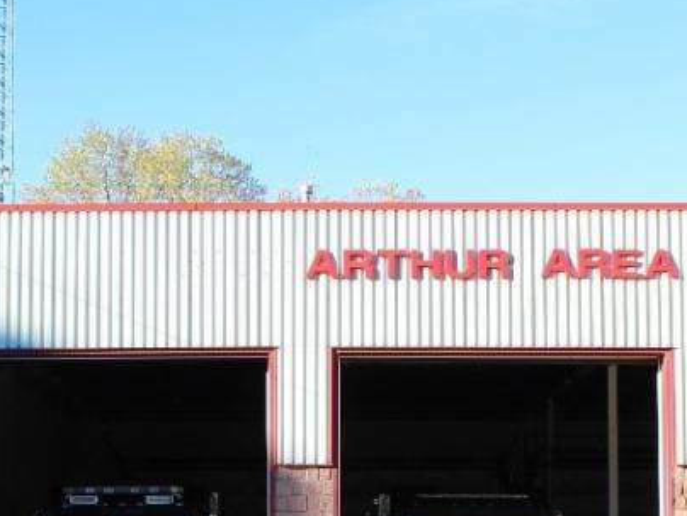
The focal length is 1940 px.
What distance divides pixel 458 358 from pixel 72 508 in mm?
6259

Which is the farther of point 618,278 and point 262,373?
point 262,373

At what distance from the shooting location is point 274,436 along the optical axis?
78.4 feet

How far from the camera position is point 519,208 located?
24.3 meters

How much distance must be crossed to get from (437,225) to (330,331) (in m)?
1.88

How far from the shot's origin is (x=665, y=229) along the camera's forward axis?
24.3m

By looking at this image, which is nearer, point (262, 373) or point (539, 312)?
point (539, 312)

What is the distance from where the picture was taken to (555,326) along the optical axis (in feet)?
79.0

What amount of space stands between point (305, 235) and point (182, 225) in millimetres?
1537

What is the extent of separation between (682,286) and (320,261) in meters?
4.53

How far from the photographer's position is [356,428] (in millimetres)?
44383

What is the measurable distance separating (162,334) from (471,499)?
5.84 meters

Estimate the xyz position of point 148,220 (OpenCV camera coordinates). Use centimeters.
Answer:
(-243, -47, 2420)

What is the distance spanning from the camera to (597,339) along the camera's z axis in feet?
79.1

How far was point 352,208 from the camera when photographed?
24123 mm

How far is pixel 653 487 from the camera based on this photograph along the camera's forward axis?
43.8 meters

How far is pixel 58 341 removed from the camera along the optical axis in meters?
24.0

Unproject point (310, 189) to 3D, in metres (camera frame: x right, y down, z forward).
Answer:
(-0.44, -0.89, 25.44)

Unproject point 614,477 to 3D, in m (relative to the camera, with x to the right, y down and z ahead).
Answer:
(3.84, 3.11, 27.44)

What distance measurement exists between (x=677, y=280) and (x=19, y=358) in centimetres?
830
